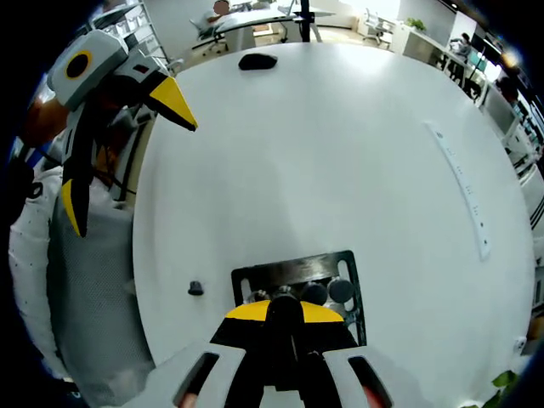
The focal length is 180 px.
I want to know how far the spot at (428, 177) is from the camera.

Close to 8.4 in.

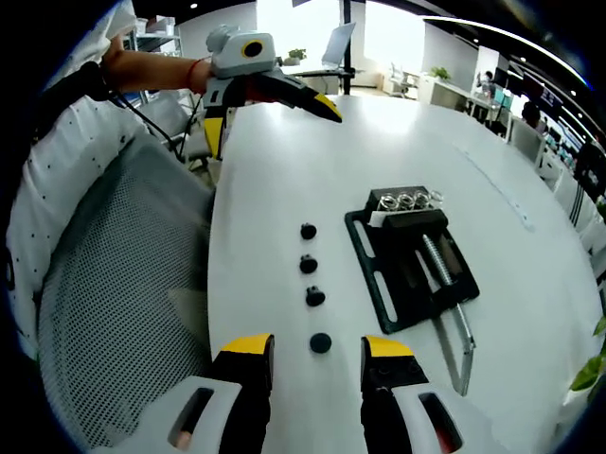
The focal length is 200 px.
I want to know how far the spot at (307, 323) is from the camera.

Close to 7.0 in.

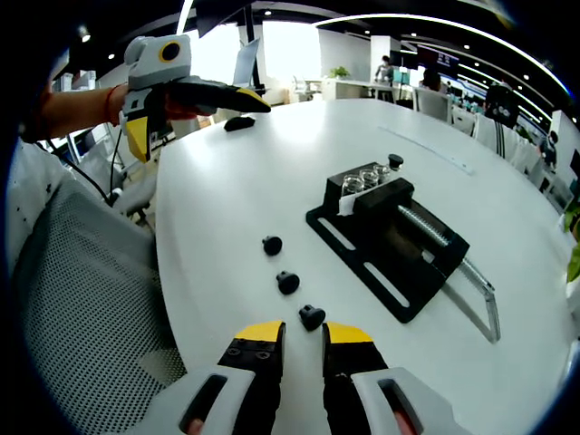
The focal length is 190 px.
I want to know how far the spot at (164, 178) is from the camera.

Close to 12.9 in.

